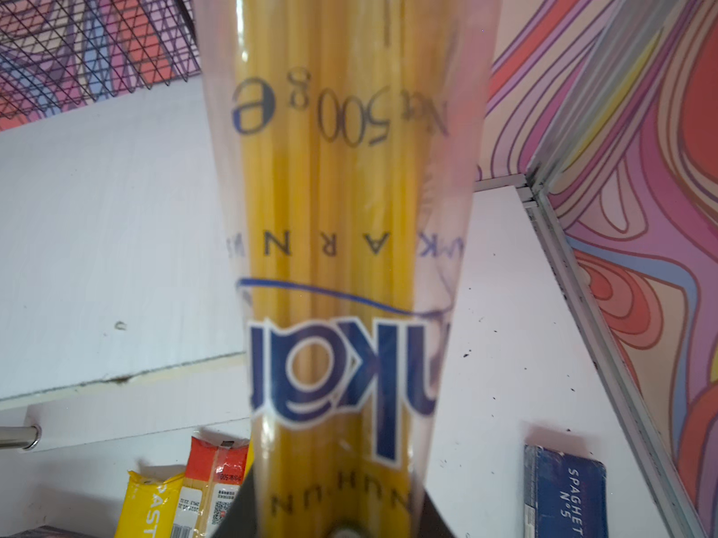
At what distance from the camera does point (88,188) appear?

17.1cm

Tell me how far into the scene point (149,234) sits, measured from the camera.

15.2cm

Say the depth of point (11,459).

42.6cm

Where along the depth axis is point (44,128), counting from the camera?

20.1cm

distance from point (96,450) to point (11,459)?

15.7cm

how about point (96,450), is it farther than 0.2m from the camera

yes

